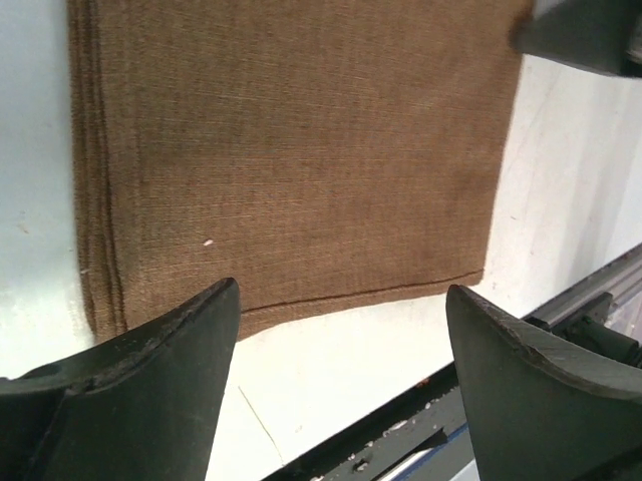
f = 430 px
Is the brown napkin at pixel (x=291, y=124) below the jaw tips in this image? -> No.
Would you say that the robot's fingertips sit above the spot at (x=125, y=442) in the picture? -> Yes.
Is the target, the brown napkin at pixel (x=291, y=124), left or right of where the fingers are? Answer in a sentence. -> It's left for the brown napkin.
